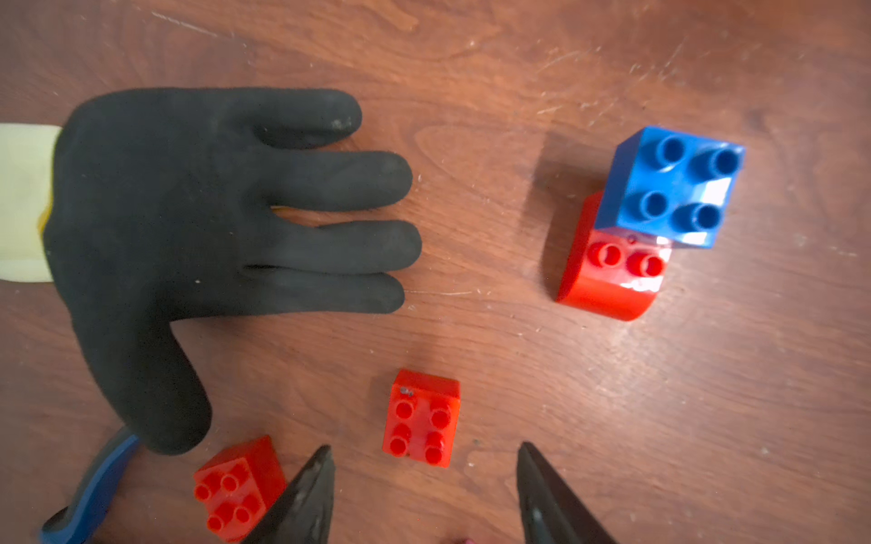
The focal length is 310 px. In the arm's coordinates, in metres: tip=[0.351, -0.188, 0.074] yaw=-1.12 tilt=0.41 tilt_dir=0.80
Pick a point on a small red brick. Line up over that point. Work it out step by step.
Small red brick: at (420, 420)
Where the gripper would land: (444, 382)
Gap right in the image ≈ -0.011 m
Gap up in the image ≈ -0.014 m
Image right, in the arm's axes = (cos(yaw), sin(yaw)) = (cos(-1.12), sin(-1.12)) = (0.436, -0.900)
Image up, in the arm's axes = (-sin(yaw), cos(yaw)) = (0.900, 0.436)
Move = gap right × image right + gap up × image up = -0.011 × (0.436, -0.900) + (-0.014) × (0.900, 0.436) = (-0.017, 0.004) m
Target = tip + move = (0.351, -0.188) + (-0.017, 0.004) = (0.334, -0.184) m
Length of the move = √((-0.017)² + 0.004²) = 0.017 m
Lined up before the move (within 0.02 m)? 0.017 < 0.02, so yes
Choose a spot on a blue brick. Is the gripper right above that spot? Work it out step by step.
Blue brick: at (668, 186)
Where the gripper would land: (444, 382)
Gap right in the image ≈ 0.078 m
Gap up in the image ≈ 0.078 m
Image right, in the arm's axes = (cos(yaw), sin(yaw)) = (cos(-1.12), sin(-1.12)) = (0.436, -0.900)
Image up, in the arm's axes = (-sin(yaw), cos(yaw)) = (0.900, 0.436)
Move = gap right × image right + gap up × image up = 0.078 × (0.436, -0.900) + 0.078 × (0.900, 0.436) = (0.104, -0.036) m
Target = tip + move = (0.351, -0.188) + (0.104, -0.036) = (0.455, -0.224) m
Length of the move = √(0.104² + (-0.036)²) = 0.110 m
Lined up (within 0.02 m)? 0.110 ≥ 0.02, so no
